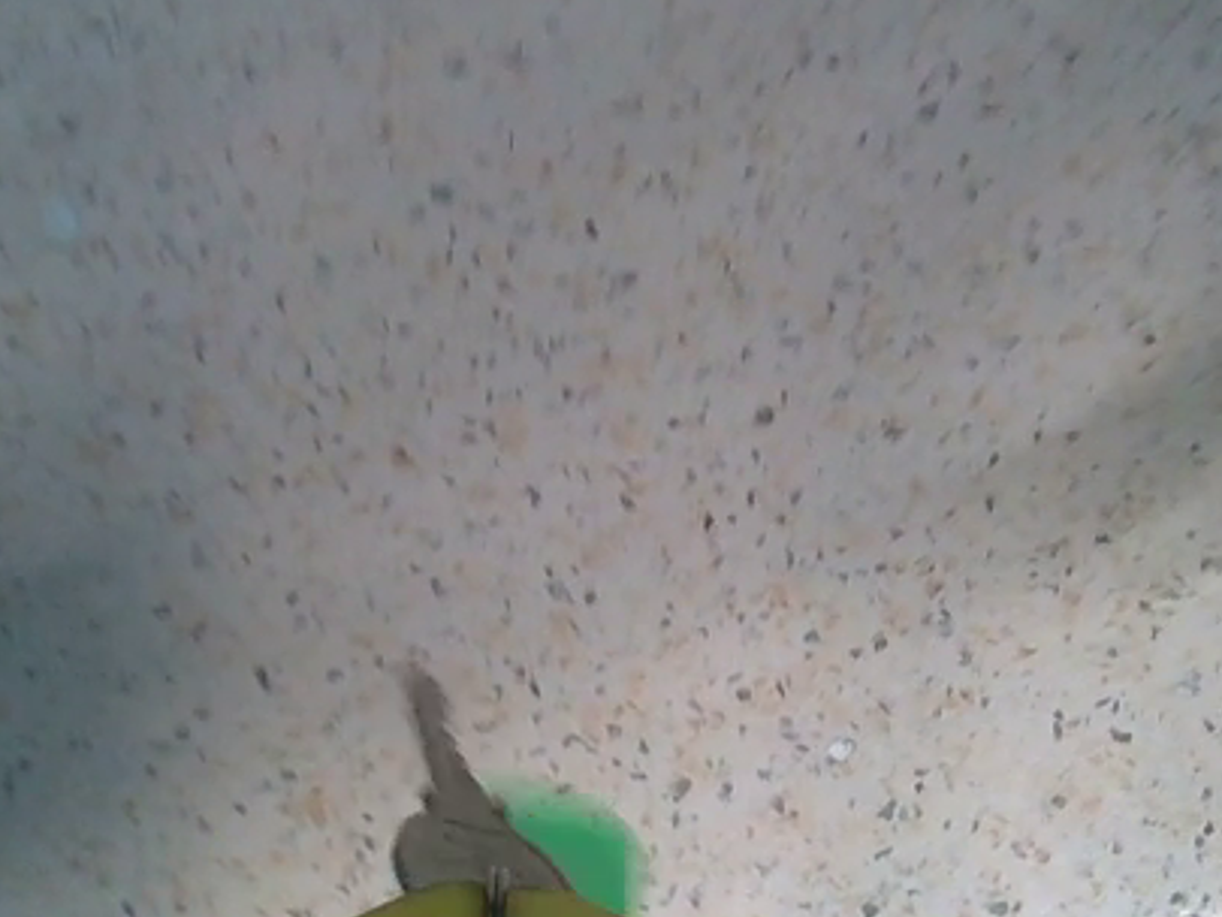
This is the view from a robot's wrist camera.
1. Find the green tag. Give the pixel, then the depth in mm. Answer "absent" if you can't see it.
(574, 849), 208 millimeters
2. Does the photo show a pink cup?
No.
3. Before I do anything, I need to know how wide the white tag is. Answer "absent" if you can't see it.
absent
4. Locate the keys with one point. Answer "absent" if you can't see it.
(454, 794)
